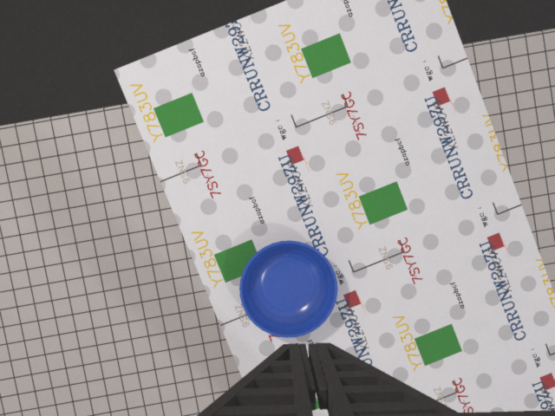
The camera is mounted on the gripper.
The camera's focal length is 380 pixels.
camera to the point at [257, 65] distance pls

In camera coordinates, the point at [257, 65] has a depth of 429 mm.

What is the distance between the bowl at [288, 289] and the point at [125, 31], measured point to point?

The direct distance between the bowl at [288, 289] and the point at [125, 31] works out to 1258 mm.

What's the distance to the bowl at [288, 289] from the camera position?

Measured from the camera, the bowl at [288, 289] is 437 mm away.

